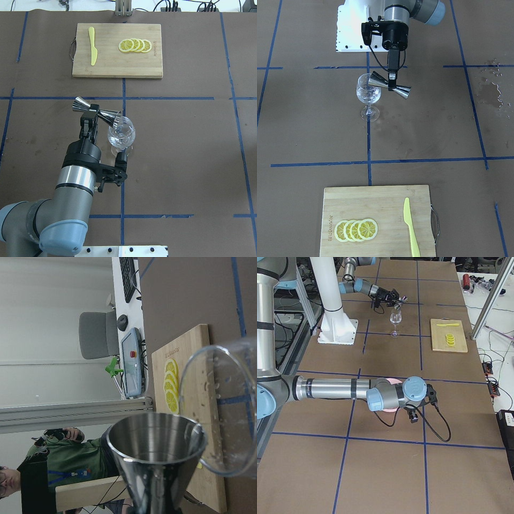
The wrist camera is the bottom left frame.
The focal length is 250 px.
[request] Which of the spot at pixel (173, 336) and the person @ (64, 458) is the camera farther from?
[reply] The person @ (64, 458) is more distant.
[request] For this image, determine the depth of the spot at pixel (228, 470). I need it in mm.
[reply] Looks like 163 millimeters.
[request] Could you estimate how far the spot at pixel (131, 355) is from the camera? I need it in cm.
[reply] Estimated at 108.7 centimeters.
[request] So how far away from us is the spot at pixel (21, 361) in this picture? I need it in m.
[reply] Depth: 2.488 meters.
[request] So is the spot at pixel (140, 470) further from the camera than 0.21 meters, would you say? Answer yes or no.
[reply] no
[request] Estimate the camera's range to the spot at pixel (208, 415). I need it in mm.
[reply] Roughly 222 millimeters.
